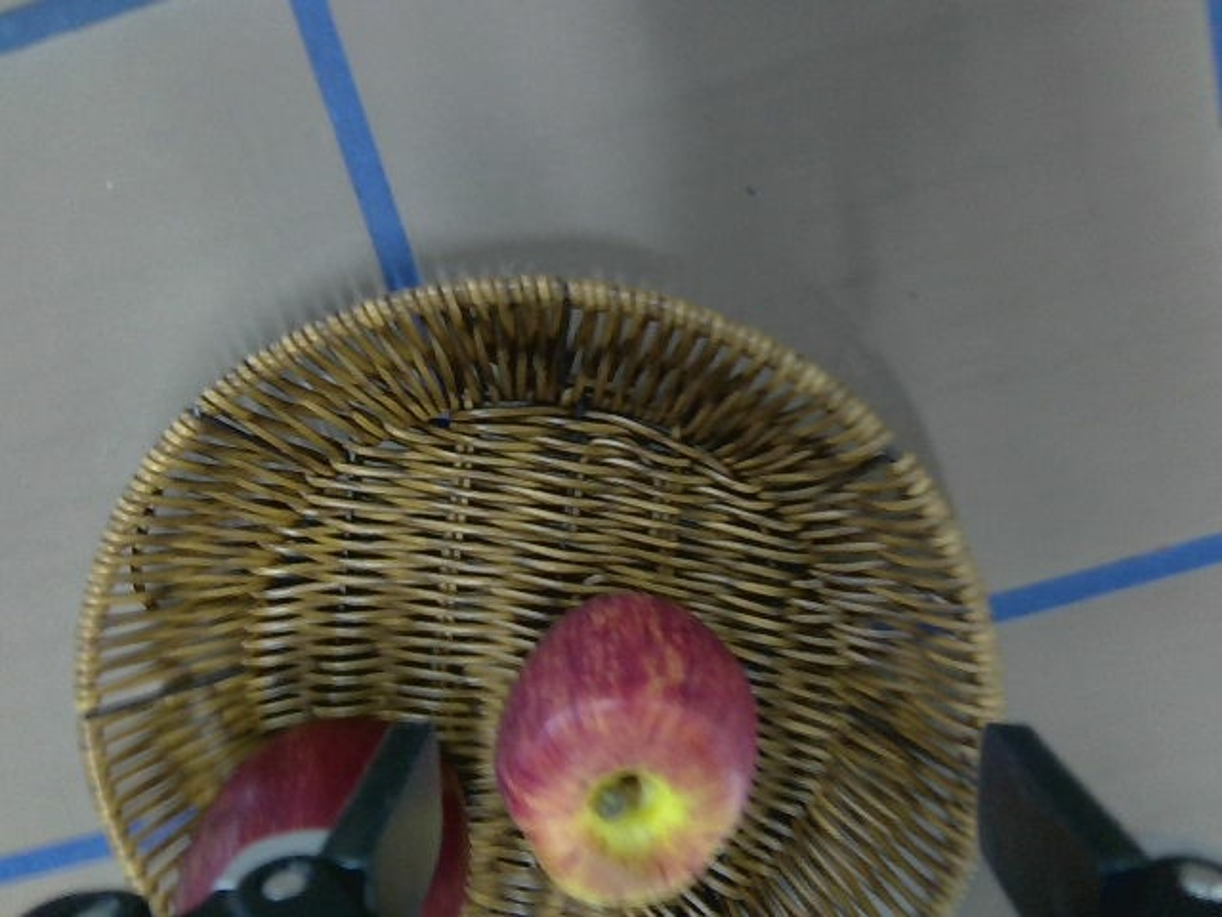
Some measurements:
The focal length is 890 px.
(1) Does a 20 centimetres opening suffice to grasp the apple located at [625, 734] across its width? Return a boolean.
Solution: True
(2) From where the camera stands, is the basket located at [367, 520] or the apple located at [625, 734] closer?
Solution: The apple.
